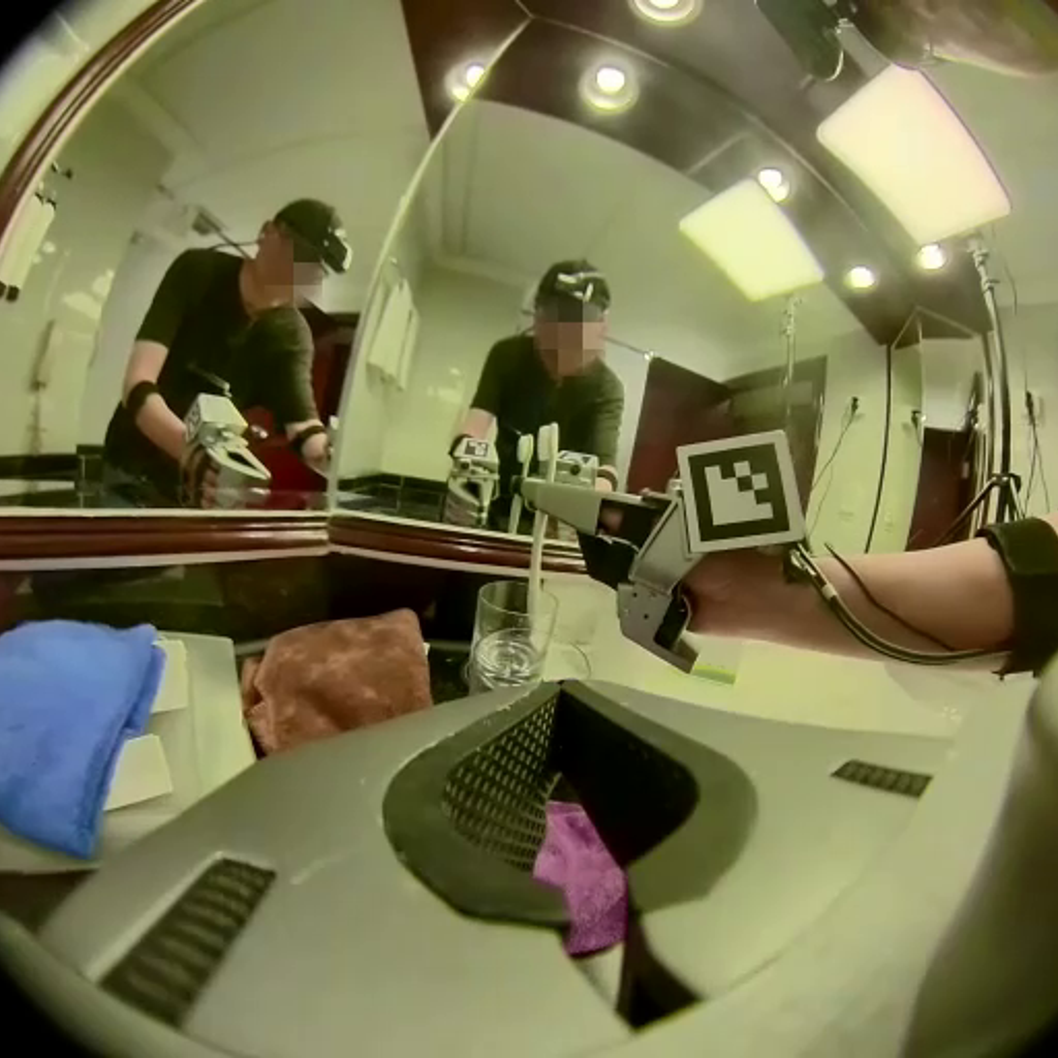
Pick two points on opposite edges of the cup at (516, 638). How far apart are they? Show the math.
Actual size ≈ 7.0 cm
Edge pixels: (473, 633), (549, 642)
Apparent size = √((549 − 473)² + (642 − 633)²) = 77 px
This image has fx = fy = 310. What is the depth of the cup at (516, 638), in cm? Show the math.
Distance = focal length × actual size / apparent size = 310 × 7.0 / 77 = 28.2 cm
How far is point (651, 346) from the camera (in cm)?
189.4
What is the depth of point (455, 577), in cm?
32.1
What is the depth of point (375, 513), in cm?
29.2
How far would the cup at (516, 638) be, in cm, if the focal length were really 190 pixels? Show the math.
Distance = focal length × actual size / apparent size = 190 × 7.0 / 77 = 17.3 cm
